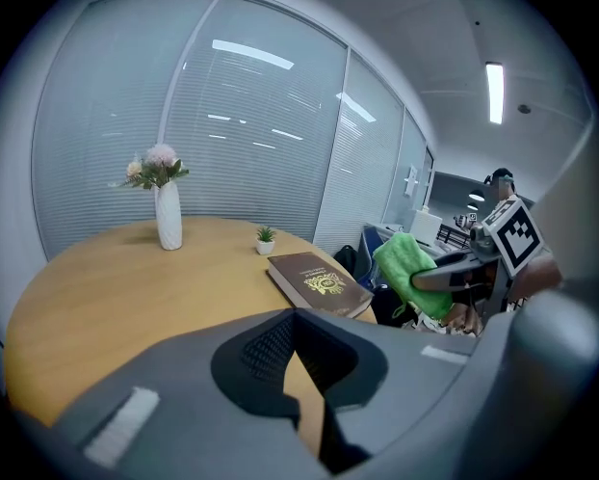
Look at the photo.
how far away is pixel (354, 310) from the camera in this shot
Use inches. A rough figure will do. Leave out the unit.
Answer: 10
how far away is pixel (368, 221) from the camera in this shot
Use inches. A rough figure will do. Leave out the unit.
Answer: 62
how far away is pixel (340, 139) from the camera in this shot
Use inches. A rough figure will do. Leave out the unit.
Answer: 40
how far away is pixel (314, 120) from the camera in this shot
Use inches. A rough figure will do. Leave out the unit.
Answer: 33
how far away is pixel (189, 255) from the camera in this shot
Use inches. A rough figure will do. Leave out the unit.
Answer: 14
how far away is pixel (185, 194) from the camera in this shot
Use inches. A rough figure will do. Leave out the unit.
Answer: 25
